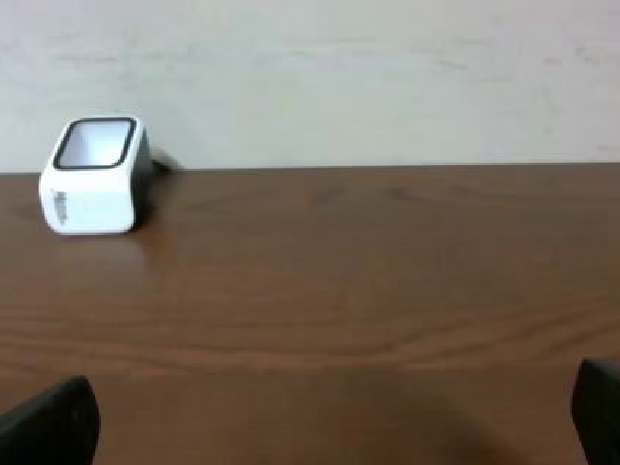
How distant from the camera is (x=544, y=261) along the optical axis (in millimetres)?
424

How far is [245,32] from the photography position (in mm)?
517

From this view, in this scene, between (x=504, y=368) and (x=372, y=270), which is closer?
(x=504, y=368)

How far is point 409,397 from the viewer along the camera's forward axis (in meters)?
0.299

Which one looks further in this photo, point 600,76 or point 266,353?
point 600,76

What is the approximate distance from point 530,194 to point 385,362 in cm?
32.3

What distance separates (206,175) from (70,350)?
1.017 ft

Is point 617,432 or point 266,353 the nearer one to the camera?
point 617,432

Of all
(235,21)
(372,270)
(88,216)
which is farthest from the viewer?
(235,21)

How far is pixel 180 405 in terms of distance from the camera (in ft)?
0.980

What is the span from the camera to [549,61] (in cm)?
52.3

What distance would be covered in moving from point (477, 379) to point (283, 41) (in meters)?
0.399

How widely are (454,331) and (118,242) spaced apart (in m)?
0.327

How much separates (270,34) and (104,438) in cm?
42.0

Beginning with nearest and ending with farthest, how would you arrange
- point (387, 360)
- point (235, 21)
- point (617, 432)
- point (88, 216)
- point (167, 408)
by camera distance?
point (617, 432) < point (167, 408) < point (387, 360) < point (88, 216) < point (235, 21)

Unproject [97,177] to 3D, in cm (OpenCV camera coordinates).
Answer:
(-20.1, -5.2, 45.3)

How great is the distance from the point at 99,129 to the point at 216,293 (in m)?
0.235

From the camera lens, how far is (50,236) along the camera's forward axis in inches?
19.16

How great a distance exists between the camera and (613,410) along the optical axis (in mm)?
80

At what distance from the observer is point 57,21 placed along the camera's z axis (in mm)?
517

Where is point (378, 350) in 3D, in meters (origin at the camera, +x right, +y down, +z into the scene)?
(0.049, 0.084, 0.334)

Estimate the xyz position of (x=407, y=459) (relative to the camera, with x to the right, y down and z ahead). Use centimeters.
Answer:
(5.5, 12.7, 26.1)

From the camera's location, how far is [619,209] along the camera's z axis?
1.646 ft
